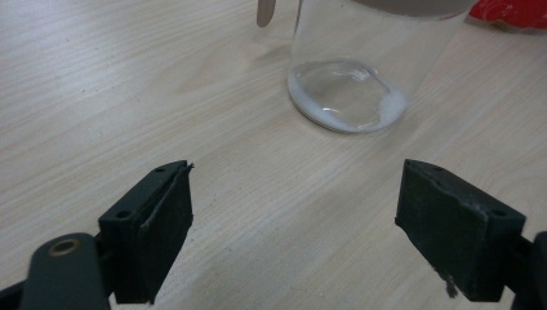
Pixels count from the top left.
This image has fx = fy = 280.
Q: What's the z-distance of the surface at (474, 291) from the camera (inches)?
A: I'd estimate 2.7 inches.
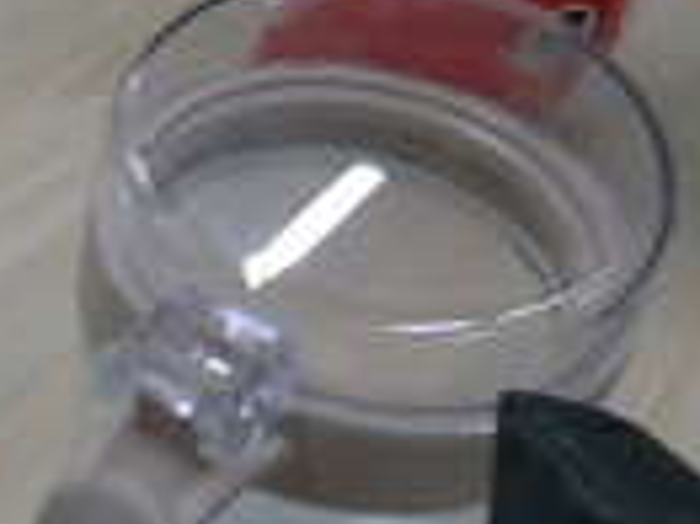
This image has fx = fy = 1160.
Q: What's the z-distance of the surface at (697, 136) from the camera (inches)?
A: I'd estimate 15.0 inches.
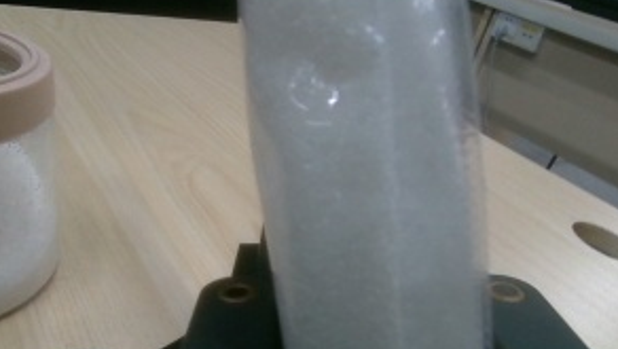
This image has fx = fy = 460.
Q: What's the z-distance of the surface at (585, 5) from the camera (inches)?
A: I'd estimate 29.8 inches.
